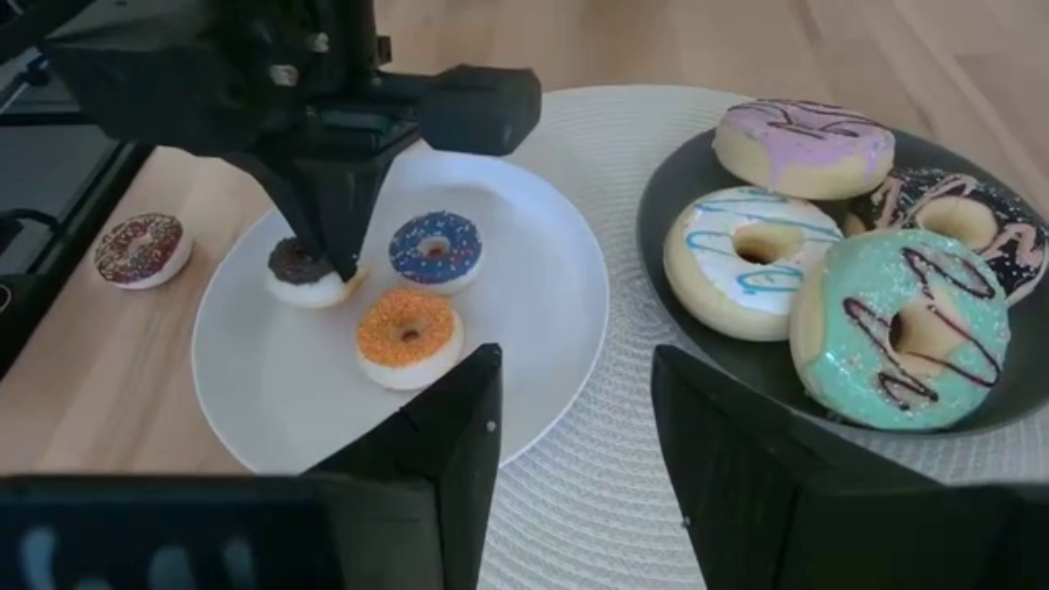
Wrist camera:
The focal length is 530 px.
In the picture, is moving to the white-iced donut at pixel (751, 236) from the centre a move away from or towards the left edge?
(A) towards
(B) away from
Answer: B
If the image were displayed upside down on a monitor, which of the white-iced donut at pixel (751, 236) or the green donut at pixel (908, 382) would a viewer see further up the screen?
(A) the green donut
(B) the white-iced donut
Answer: A
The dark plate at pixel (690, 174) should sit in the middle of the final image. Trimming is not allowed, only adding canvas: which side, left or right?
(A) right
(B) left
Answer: A
